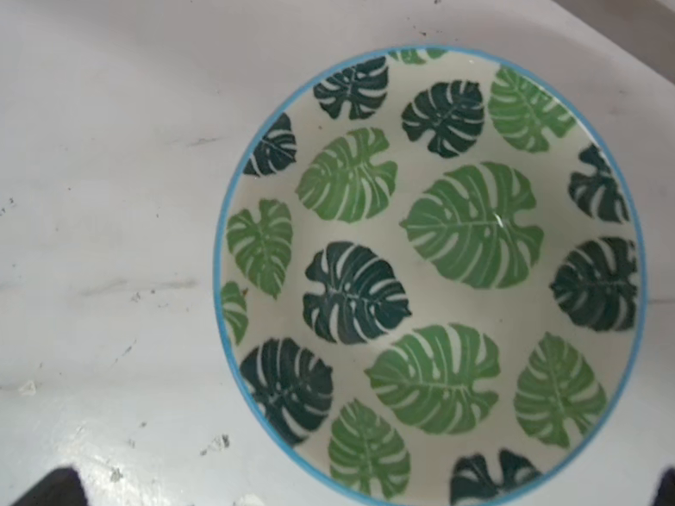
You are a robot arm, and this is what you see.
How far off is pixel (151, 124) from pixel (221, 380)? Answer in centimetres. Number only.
9.8
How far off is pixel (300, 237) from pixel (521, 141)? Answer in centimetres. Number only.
8.1
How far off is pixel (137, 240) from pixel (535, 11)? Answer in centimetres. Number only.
17.9
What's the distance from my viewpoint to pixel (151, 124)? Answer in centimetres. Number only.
23.2
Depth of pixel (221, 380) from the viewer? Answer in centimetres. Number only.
22.7
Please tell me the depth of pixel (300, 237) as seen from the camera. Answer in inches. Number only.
8.0
